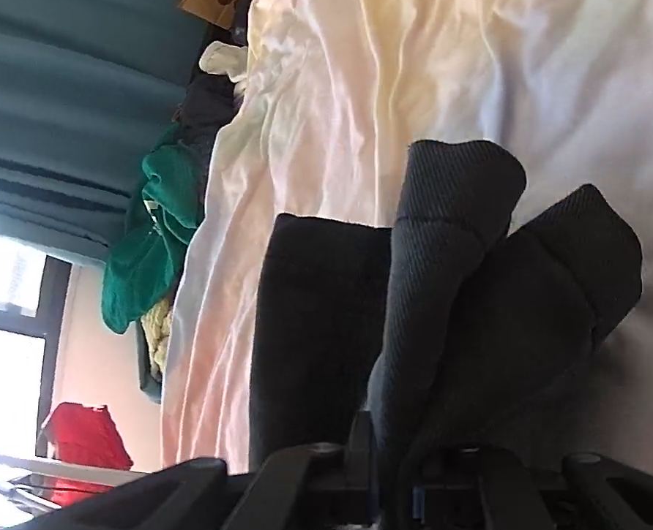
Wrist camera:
What's the distance from my viewpoint to the spot at (x=474, y=132)? (in inches) approx. 10.9in
What's the distance from my viewpoint to the spot at (x=102, y=330)? (in inches) approx. 68.8in
What's the distance from my viewpoint to the spot at (x=522, y=83)? (in inches) approx. 9.9in
What's the distance from my viewpoint to the spot at (x=220, y=341)? (in inches) approx. 22.1in
What's the distance from my viewpoint to the spot at (x=335, y=66)? (in inches) approx. 18.0in
What's the distance from my viewpoint to the spot at (x=211, y=395)? (in inches) approx. 21.5in
Give me the range from the camera to the spot at (x=637, y=127). (in inches) approx. 7.0in
